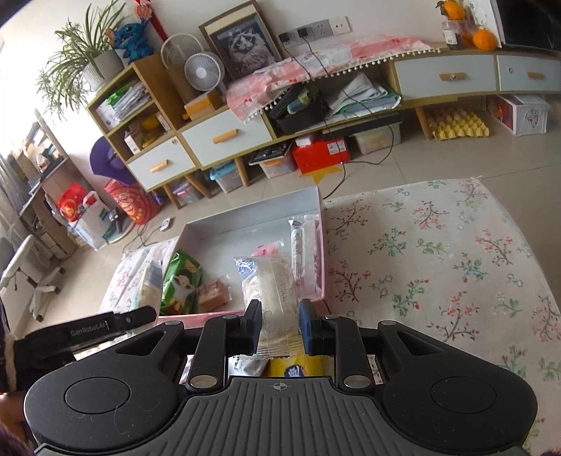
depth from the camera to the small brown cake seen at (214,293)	34 cm
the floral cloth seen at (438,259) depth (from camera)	27 cm
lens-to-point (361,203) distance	39 cm
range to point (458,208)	30 cm
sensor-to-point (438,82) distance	72 cm
